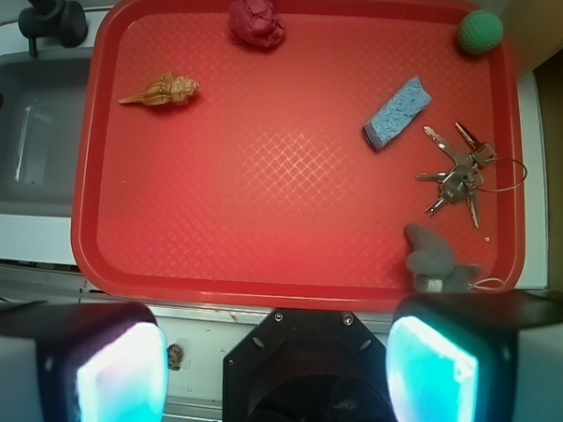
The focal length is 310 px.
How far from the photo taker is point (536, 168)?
0.311 metres

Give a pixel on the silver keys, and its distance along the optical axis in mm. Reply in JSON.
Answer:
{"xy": [458, 175], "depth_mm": 301}

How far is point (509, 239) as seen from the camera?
0.289m

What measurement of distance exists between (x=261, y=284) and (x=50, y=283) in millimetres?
226

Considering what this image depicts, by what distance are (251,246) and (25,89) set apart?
328 mm

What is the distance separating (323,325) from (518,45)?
345 millimetres

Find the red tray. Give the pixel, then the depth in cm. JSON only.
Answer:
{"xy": [263, 218], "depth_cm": 29.9}

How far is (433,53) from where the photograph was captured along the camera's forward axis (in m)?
0.320

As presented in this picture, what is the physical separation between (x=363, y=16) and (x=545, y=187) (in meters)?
0.263

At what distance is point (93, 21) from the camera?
0.329m

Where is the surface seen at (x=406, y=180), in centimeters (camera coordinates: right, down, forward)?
(12.2, -3.0, 30.4)

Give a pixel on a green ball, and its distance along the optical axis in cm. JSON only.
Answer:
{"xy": [479, 31], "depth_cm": 29.4}

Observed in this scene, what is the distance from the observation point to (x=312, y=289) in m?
0.285

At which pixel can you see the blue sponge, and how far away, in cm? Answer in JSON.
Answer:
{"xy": [397, 112], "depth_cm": 29.1}

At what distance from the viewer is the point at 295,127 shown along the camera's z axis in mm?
308

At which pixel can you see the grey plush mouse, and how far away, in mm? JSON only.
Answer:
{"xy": [435, 258], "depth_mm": 258}

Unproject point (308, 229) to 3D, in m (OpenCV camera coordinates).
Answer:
(0.026, 0.017, 0.299)

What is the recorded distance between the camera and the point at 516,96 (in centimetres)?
30.1

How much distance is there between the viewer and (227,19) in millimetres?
319
